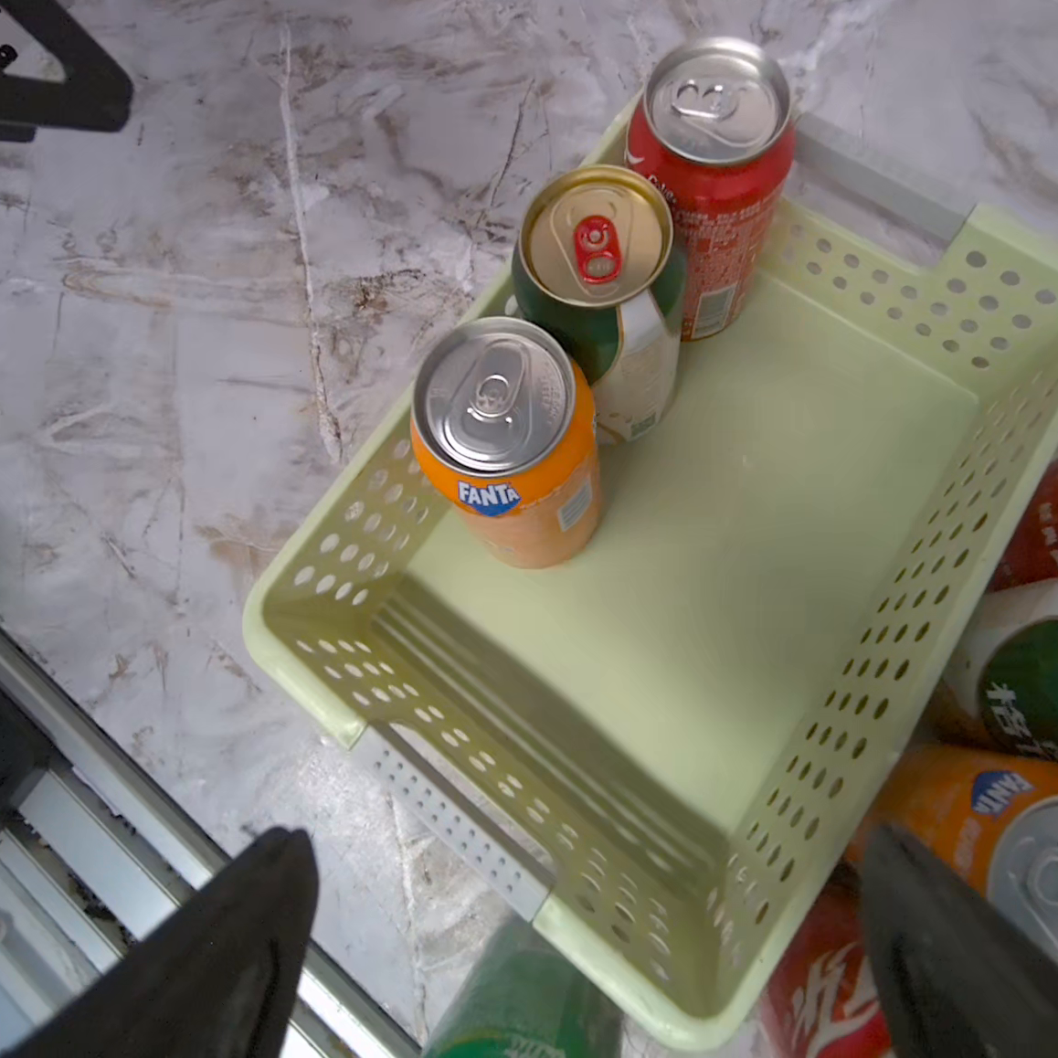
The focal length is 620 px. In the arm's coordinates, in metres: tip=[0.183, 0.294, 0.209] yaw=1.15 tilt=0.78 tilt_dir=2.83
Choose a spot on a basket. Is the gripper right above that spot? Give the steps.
Basket: pixel (640, 717)
Spot straight below the gripper: (635, 767)
Offset right in the image ≈ 0.002 m
Offset up in the image ≈ 0.020 m
Image right, in the arm's axes = (cos(yaw), sin(yaw)) = (cos(1.15), sin(1.15)) = (0.408, 0.913)
Image up, in the arm's axes = (-sin(yaw), cos(yaw)) = (-0.913, 0.408)
Move = offset right × image right + offset up × image up = 0.002 × (0.408, 0.913) + 0.020 × (-0.913, 0.408) = (-0.017, 0.010) m
Target = tip + move = (0.183, 0.294) + (-0.017, 0.010) = (0.166, 0.304) m
Distance to move = √((-0.017)² + 0.010²) = 0.01972 m
Lined up (within 0.02 m)? 0.01972 < 0.02, so yes
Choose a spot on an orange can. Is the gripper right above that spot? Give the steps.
Orange can: pixel (500, 393)
Spot straight below the gripper: (635, 767)
Offset right in the image ≈ -0.038 m
Offset up in the image ≈ 0.114 m
Image right, in the arm's axes = (cos(yaw), sin(yaw)) = (cos(1.15), sin(1.15)) = (0.408, 0.913)
Image up, in the arm's axes = (-sin(yaw), cos(yaw)) = (-0.913, 0.408)
Move = offset right × image right + offset up × image up = -0.038 × (0.408, 0.913) + 0.114 × (-0.913, 0.408) = (-0.120, 0.012) m
Target = tip + move = (0.183, 0.294) + (-0.120, 0.012) = (0.063, 0.306) m
Distance to move = √((-0.120)² + 0.012²) = 0.121 m
Lined up (within 0.02 m)? 0.121 ≥ 0.02, so no
